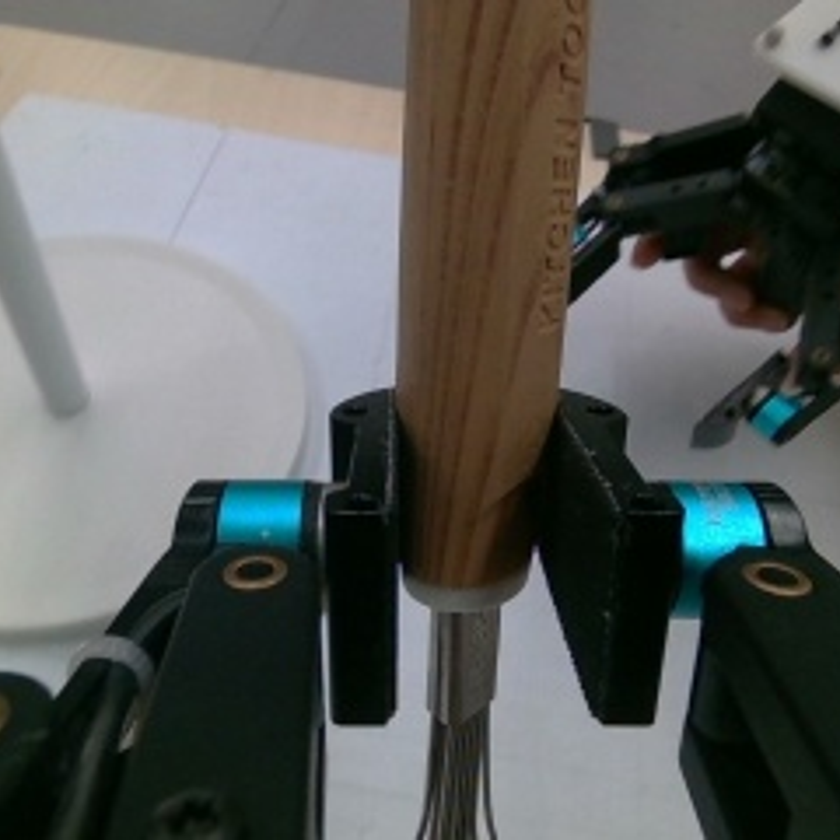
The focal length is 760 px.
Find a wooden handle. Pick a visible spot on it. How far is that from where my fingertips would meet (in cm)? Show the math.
Where the fingertips would meet: at (463, 470), depth: about 11.4 cm
Wooden handle: at (495, 106), depth: about 7.8 cm
Ahead = object depth - fingertip depth = 7.8 - 11.4 = -3.6 cm
Right of the fingertips: about 0.0 cm
Down from the fingertips: about -4.0 cm
Distance = sqrt(ahead^2 + right^2 + down^2) = sqrt((-3.6)^2 + 0.0^2 + (-4.0)^2) = 5.4 cm
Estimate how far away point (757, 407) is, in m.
0.26
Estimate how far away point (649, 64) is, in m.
1.76
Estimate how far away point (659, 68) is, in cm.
175.9
